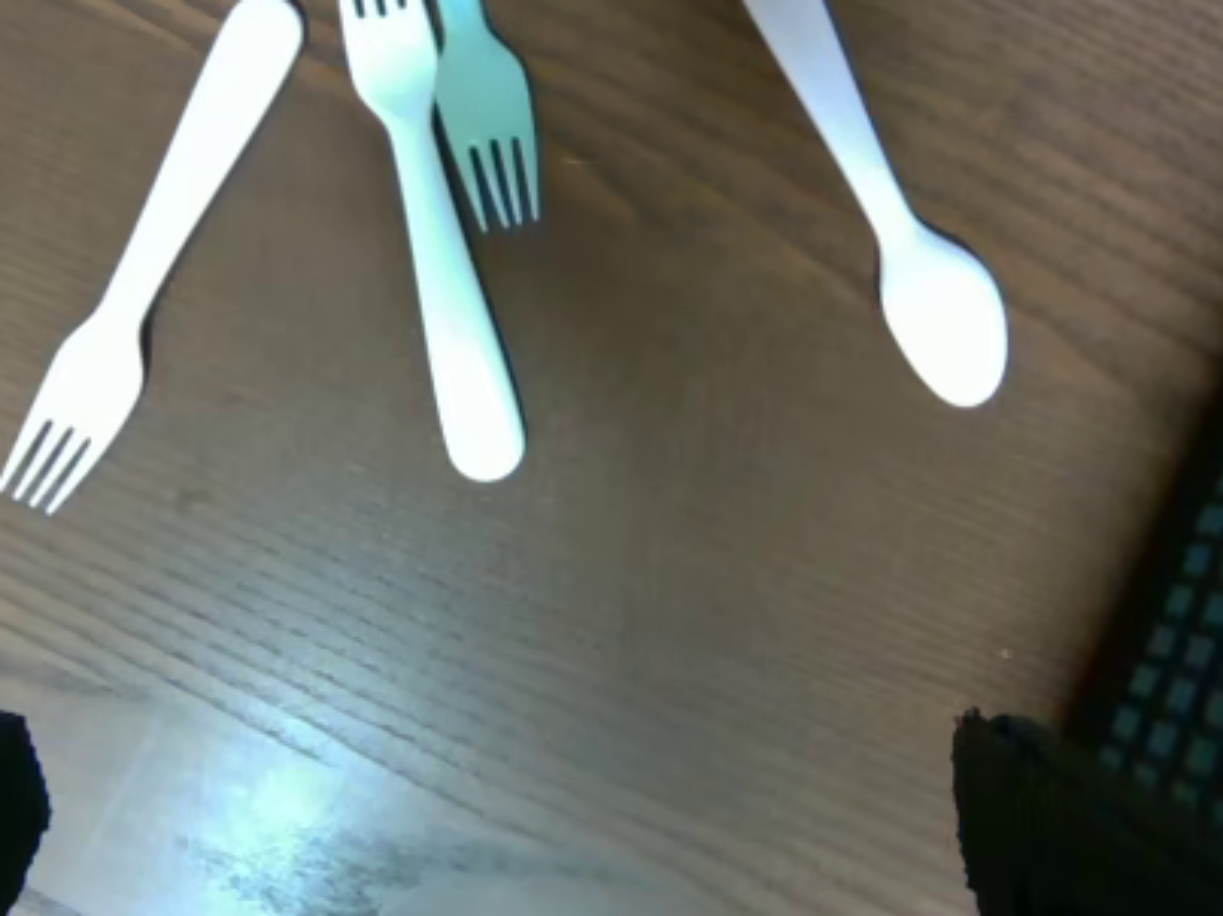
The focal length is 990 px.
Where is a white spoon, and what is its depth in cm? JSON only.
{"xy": [942, 301], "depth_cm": 28.6}
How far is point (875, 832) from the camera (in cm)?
28.9
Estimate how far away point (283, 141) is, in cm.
28.8
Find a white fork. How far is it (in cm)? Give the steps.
Pixel: (86, 401)
Opposite edges: (33, 504), (284, 2)
Size in the image = sqrt((284 - 33)^2 + (504 - 2)^2) = 561 px
Actual size ≈ 16.3 cm
Distance = focal length * actual size / size in the image = 990 * 16.3 / 561 = 28.8 cm
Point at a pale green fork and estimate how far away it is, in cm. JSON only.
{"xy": [484, 95], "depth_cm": 28.2}
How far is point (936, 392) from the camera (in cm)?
29.1
